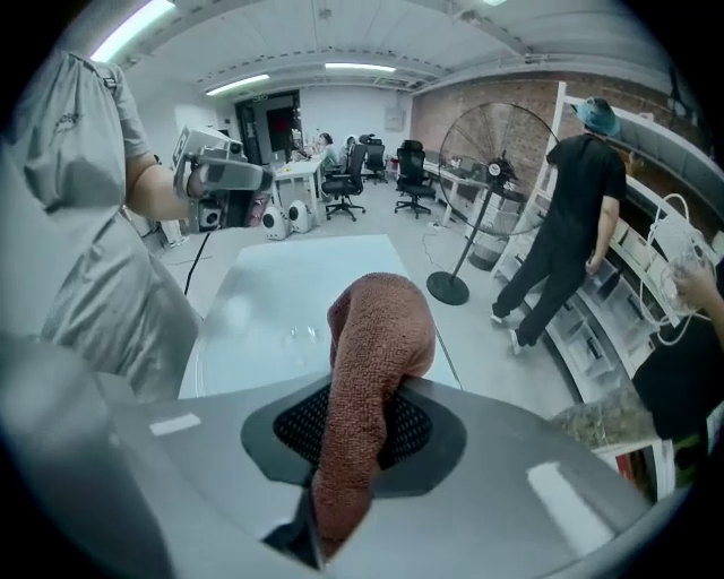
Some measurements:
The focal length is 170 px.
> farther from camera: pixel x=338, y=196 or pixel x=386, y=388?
pixel x=338, y=196
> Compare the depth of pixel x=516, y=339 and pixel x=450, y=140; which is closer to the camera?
pixel x=516, y=339
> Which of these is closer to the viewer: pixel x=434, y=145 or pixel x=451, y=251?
pixel x=451, y=251
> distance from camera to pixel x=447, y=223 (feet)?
8.1
